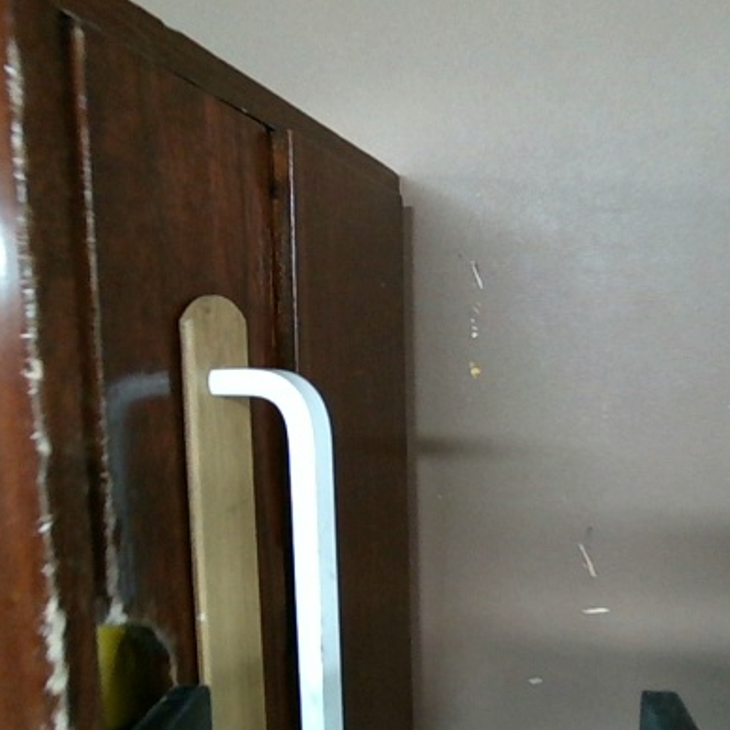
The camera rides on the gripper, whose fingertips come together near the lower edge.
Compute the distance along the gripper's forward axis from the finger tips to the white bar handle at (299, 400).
3.8 cm
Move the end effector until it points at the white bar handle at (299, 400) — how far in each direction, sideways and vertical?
left by 3.7 cm, up by 6.8 cm
